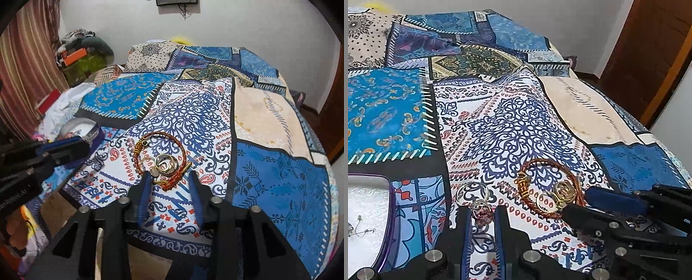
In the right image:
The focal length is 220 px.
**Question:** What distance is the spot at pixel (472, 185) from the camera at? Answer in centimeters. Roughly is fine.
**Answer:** 17 cm

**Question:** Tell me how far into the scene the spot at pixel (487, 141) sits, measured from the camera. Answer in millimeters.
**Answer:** 217 mm

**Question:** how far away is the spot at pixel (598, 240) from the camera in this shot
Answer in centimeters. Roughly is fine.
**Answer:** 15 cm

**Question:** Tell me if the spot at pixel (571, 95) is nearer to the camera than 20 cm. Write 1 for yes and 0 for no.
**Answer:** 0

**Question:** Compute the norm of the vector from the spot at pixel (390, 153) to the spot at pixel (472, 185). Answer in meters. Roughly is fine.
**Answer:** 0.11 m

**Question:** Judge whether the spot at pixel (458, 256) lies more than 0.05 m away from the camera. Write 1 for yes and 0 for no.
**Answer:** 1

